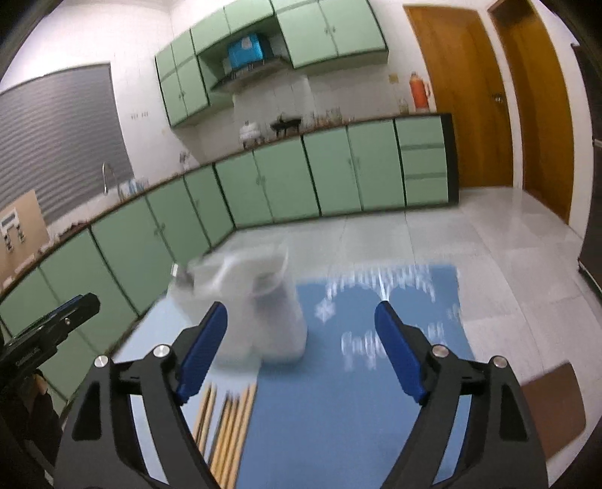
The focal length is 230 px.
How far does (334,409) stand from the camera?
18.8cm

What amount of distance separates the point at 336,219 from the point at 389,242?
0.641m

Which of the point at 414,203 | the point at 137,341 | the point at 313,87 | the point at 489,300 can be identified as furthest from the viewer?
the point at 313,87

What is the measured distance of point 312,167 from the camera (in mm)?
1800

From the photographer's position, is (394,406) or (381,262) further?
(381,262)

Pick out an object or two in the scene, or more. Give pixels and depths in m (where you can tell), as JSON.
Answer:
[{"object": "brown board", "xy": [553, 410]}, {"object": "blue mat", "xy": [358, 376], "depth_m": 0.216}]

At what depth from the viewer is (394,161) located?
1.568m

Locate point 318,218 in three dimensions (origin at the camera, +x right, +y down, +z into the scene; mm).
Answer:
(146, -248, 2066)

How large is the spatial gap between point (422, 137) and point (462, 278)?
1.070 meters

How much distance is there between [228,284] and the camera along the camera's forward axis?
235mm

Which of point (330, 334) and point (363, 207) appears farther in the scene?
point (363, 207)

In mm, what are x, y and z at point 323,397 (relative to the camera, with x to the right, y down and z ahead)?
(22, 160, 204)

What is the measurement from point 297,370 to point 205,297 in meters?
0.135

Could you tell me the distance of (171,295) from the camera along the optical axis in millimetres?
231

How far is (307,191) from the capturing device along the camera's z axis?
192.2cm

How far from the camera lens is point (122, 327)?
1095 millimetres

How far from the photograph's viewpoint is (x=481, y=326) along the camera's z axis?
67.2 cm

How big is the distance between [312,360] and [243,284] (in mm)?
122
